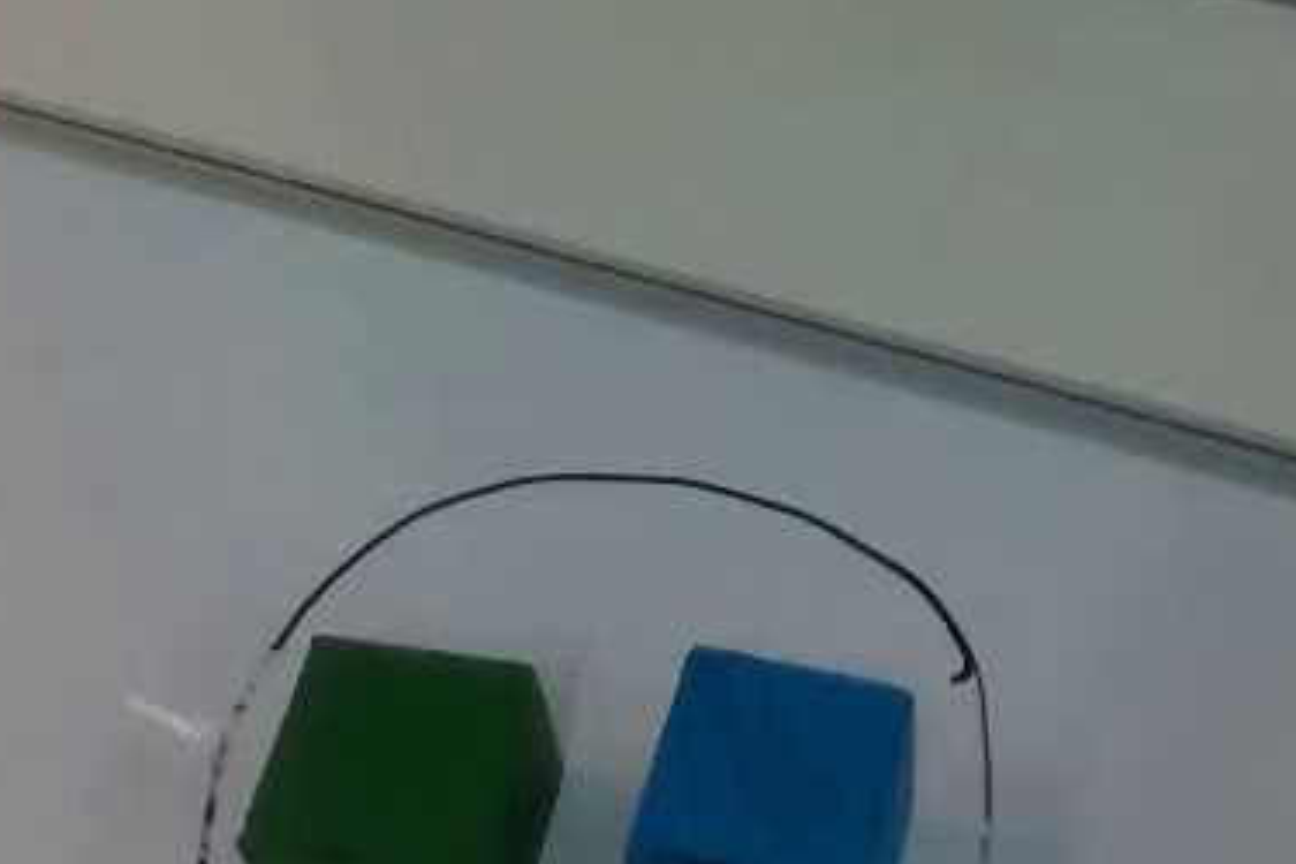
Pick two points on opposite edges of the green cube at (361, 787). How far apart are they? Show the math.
Physical size: about 6.4 cm
Edges: (259, 774), (550, 813)
Size in pixels = sqrt((550 - 259)^2 + (813 - 774)^2) = 294 px
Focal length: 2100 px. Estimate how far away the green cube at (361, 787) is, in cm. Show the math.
Distance = focal length * physical size / size in pixels = 2100 * 6.4 / 294 = 45.7 cm
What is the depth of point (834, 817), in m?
0.427
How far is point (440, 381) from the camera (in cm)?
57.3
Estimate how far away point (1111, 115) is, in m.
0.632
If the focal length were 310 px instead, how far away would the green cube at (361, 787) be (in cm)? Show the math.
Distance = focal length * physical size / size in pixels = 310 * 6.4 / 294 = 6.7 cm
